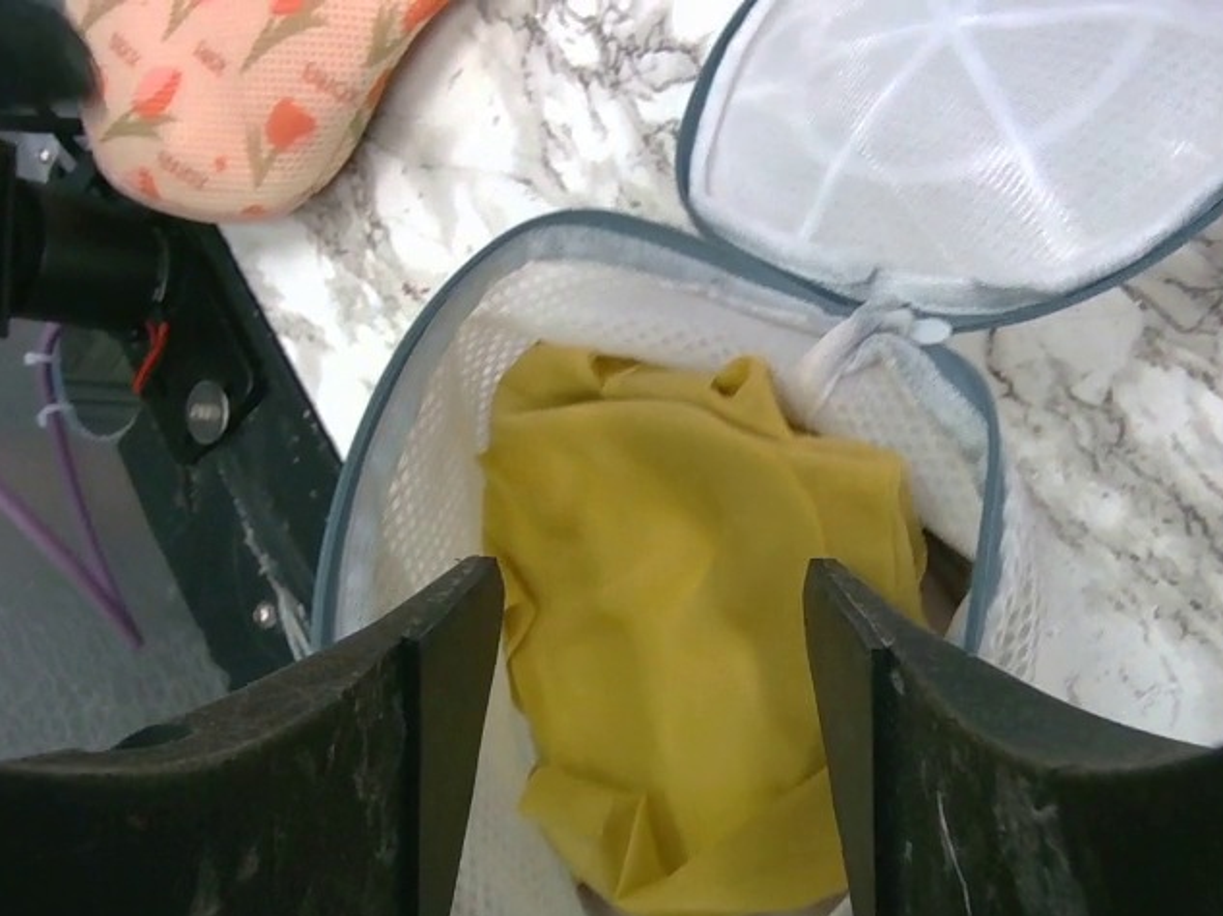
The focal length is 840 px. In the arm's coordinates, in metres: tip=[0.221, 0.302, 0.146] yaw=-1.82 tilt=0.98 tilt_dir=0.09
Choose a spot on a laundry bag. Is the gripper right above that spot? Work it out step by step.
Laundry bag: pixel (955, 155)
Going straight down, the gripper lands at: (719, 559)
Error right in the picture ≈ 0.044 m
Error up in the picture ≈ 0.096 m
Picture right, in the arm's axes = (cos(yaw), sin(yaw)) = (cos(-1.82), sin(-1.82)) = (-0.247, -0.969)
Picture up, in the arm's axes = (-sin(yaw), cos(yaw)) = (0.969, -0.247)
Move = error right * picture right + error up * picture up = 0.044 * (-0.247, -0.969) + 0.096 * (0.969, -0.247) = (0.082, -0.066) m
Target = tip + move = (0.221, 0.302) + (0.082, -0.066) = (0.303, 0.236) m
Distance to move = sqrt(0.082^2 + (-0.066)^2) = 0.105 m
Lined up (within 0.02 m)? 0.105 >= 0.02, so no
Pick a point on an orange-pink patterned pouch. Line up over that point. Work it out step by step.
Orange-pink patterned pouch: pixel (227, 116)
Going straight down, the gripper lands at: (719, 559)
Error right in the picture ≈ -0.237 m
Error up in the picture ≈ 0.164 m
Picture right, in the arm's axes = (cos(yaw), sin(yaw)) = (cos(-1.82), sin(-1.82)) = (-0.247, -0.969)
Picture up, in the arm's axes = (-sin(yaw), cos(yaw)) = (0.969, -0.247)
Move = error right * picture right + error up * picture up = -0.237 * (-0.247, -0.969) + 0.164 * (0.969, -0.247) = (0.217, 0.189) m
Target = tip + move = (0.221, 0.302) + (0.217, 0.189) = (0.438, 0.491) m
Distance to move = sqrt(0.217^2 + 0.189^2) = 0.288 m
Lined up before the move (within 0.02 m)? 0.288 >= 0.02, so no
